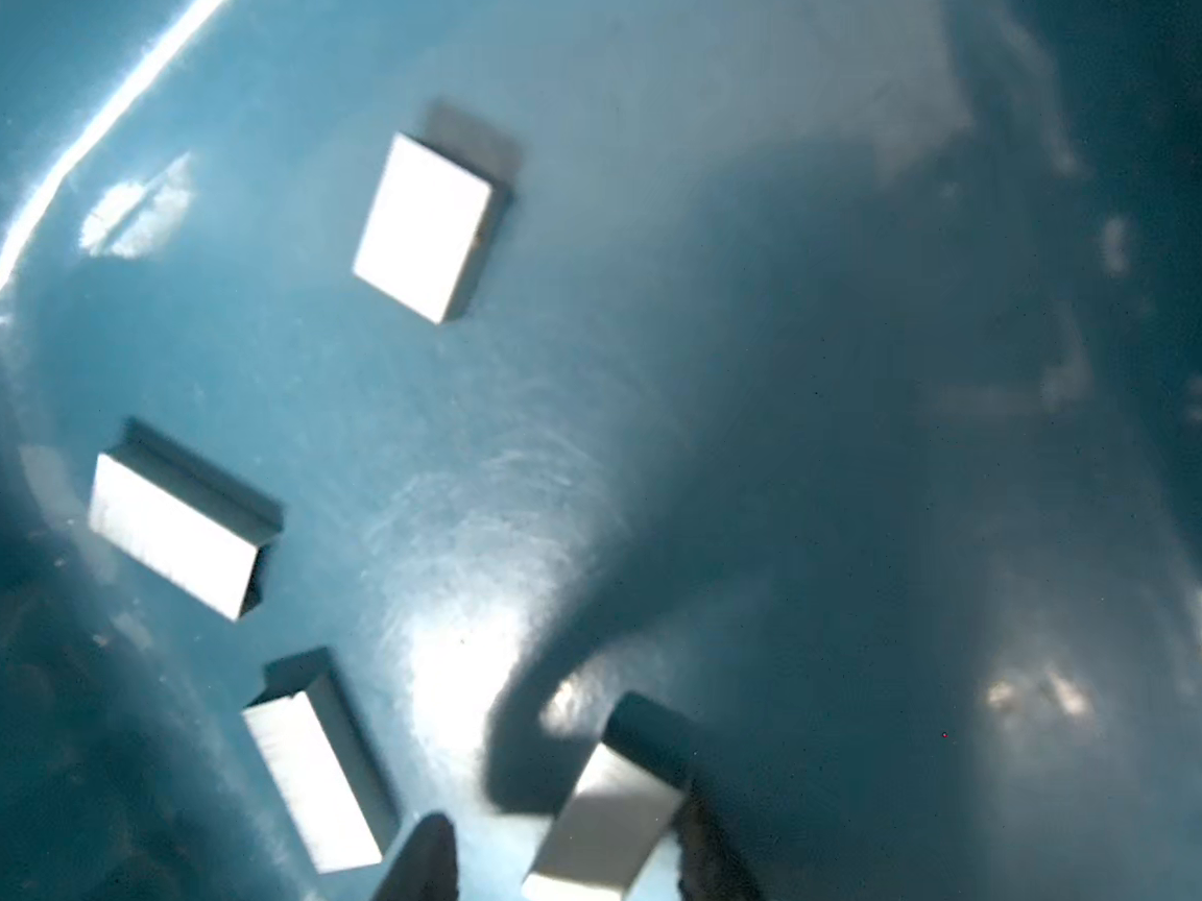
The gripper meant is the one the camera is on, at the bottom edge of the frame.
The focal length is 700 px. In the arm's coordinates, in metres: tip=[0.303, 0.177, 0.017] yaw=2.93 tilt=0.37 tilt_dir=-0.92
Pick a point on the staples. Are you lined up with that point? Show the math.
Staples: at (598, 843)
Spot straight below the gripper: (562, 850)
Offset right in the image ≈ 0.005 m
Offset up in the image ≈ 0.002 m
Image right, in the arm's axes = (cos(yaw), sin(yaw)) = (cos(2.93), sin(2.93)) = (-0.978, 0.210)
Image up, in the arm's axes = (-sin(yaw), cos(yaw)) = (-0.210, -0.978)
Move = offset right × image right + offset up × image up = 0.005 × (-0.978, 0.210) + 0.002 × (-0.210, -0.978) = (-0.005, -0.001) m
Target = tip + move = (0.303, 0.177) + (-0.005, -0.001) = (0.298, 0.176) m
Length of the move = √((-0.005)² + (-0.001)²) = 0.005 m
Lined up (within 0.02 m)? 0.005 < 0.02, so yes
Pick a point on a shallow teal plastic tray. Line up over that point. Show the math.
Shallow teal plastic tray: at (687, 452)
Spot straight below the gripper: (562, 850)
Offset right in the image ≈ 0.014 m
Offset up in the image ≈ 0.052 m
Image right, in the arm's axes = (cos(yaw), sin(yaw)) = (cos(2.93), sin(2.93)) = (-0.978, 0.210)
Image up, in the arm's axes = (-sin(yaw), cos(yaw)) = (-0.210, -0.978)
Move = offset right × image right + offset up × image up = 0.014 × (-0.978, 0.210) + 0.052 × (-0.210, -0.978) = (-0.025, -0.048) m
Target = tip + move = (0.303, 0.177) + (-0.025, -0.048) = (0.278, 0.129) m
Length of the move = √((-0.025)² + (-0.048)²) = 0.054 m
Lined up already (within 0.02 m)? 0.054 ≥ 0.02, so no
